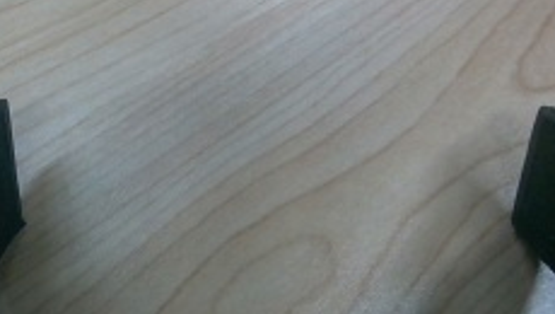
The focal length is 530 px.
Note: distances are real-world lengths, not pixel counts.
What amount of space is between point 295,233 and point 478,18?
64mm

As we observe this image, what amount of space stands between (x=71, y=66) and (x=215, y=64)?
0.100ft

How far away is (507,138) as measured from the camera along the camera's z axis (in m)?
0.109

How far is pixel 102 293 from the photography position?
0.090 m

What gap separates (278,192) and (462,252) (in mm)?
34

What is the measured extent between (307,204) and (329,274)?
0.042 ft

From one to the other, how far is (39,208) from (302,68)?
0.193 ft

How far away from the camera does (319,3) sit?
0.379 ft

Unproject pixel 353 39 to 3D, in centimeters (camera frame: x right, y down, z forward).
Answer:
(1.6, -2.5, 11.3)

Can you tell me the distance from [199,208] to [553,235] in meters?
0.057

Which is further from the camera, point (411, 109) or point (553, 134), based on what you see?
point (411, 109)

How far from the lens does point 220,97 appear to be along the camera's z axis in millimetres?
105

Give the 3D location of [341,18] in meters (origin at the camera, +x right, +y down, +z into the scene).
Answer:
(0.014, -0.031, 0.115)

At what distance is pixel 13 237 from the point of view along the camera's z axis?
0.089 metres

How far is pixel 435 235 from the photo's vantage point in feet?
0.330

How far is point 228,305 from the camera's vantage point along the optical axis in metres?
0.092

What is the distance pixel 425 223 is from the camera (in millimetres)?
101

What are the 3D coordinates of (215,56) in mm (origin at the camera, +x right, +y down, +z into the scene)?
(-13, -21, 108)

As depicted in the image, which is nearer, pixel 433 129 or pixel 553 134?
pixel 553 134

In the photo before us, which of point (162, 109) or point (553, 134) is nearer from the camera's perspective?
point (553, 134)

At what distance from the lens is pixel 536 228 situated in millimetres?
94
